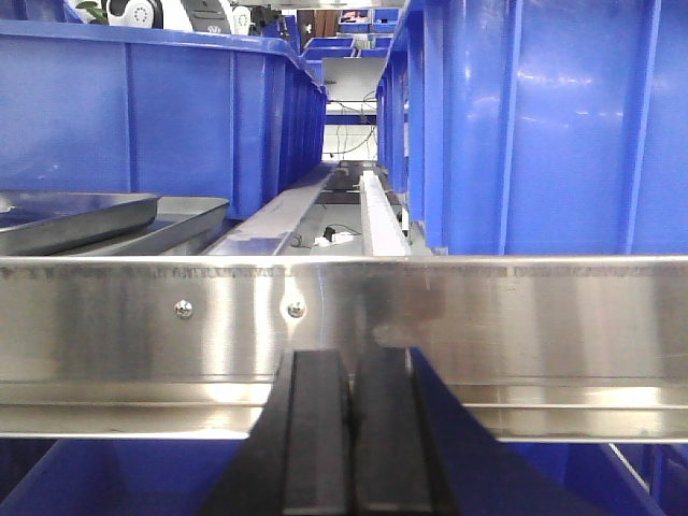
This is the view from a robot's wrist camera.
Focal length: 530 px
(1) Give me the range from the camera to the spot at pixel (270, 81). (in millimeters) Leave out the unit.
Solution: 526
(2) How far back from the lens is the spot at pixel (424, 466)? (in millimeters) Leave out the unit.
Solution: 77
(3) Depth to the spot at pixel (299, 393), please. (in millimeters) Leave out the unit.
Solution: 96
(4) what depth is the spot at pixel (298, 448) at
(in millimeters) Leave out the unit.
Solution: 82
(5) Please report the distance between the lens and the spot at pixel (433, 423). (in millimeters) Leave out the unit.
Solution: 83
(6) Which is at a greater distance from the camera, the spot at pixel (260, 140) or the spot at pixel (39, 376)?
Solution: spot at pixel (260, 140)
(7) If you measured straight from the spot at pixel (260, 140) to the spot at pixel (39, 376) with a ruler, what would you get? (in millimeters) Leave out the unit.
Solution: 319
